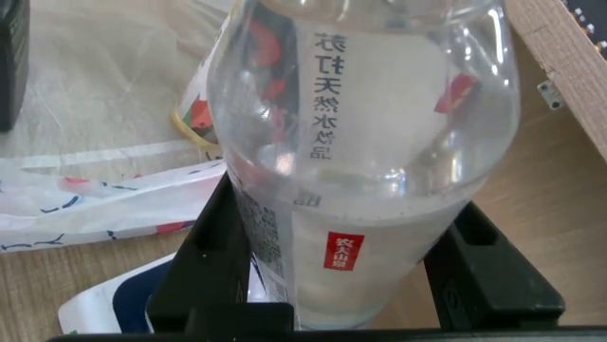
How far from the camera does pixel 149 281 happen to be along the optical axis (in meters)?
0.17

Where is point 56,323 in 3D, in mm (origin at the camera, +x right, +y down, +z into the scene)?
(-138, 87, 173)

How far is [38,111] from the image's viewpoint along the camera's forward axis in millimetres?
224

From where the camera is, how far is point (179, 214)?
0.674ft

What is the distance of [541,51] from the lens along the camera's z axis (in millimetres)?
214

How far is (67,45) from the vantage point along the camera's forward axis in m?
0.25

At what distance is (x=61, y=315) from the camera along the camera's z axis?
167 millimetres

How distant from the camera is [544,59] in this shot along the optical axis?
0.21 m

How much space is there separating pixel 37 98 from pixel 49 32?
0.06 metres

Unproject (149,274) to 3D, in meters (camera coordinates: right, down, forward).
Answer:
(-0.083, 0.057, 0.168)

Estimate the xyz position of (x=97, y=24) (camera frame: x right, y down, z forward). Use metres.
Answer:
(-0.179, -0.127, 0.270)

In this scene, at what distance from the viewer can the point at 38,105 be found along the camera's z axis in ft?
0.74

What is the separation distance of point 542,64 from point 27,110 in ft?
1.20

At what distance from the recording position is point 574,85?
0.679ft
